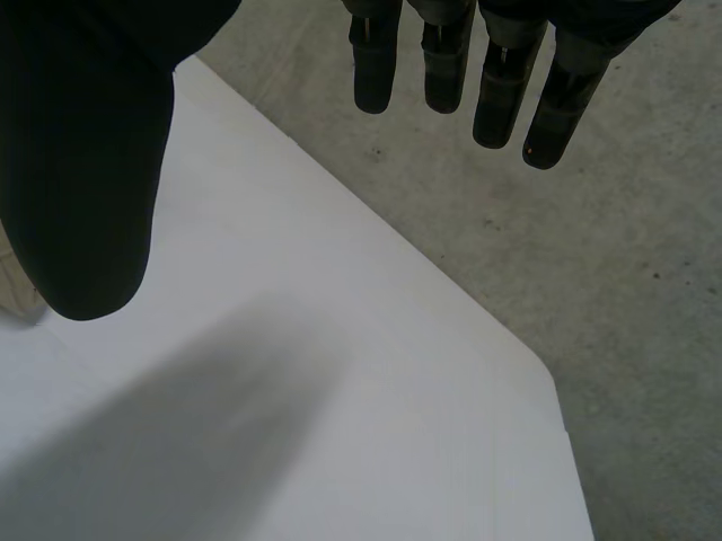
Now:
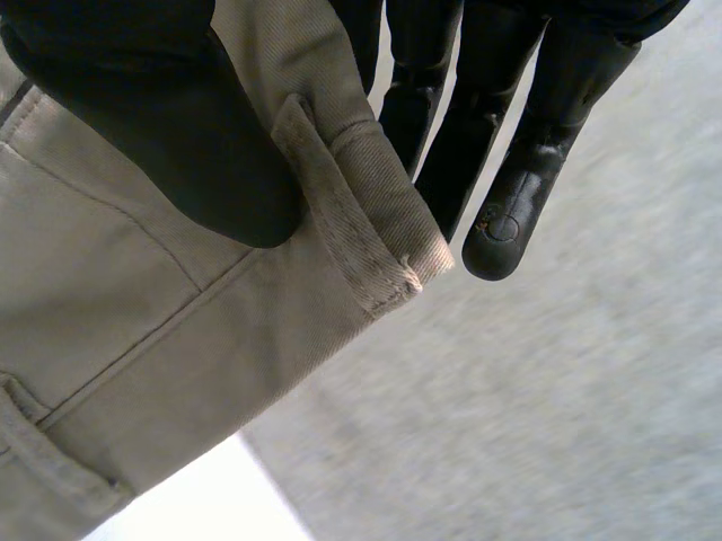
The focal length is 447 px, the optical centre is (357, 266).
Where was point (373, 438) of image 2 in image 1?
[535, 190]
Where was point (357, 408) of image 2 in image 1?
[510, 161]
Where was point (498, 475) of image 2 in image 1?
[690, 194]
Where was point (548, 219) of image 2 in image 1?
out of view
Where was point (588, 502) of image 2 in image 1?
out of view
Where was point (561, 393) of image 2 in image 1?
out of view
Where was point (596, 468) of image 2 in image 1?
out of view
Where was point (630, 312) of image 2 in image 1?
out of view
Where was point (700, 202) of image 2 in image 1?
out of view
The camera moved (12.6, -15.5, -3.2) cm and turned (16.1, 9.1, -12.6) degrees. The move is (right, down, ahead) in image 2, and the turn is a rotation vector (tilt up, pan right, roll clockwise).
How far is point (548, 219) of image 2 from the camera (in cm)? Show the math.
Same point in image 1: out of view, so can't triangulate
Depth ≈ 67.7 cm
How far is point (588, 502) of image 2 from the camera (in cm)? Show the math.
Same point in image 1: out of view, so can't triangulate
Depth ≈ 66.2 cm
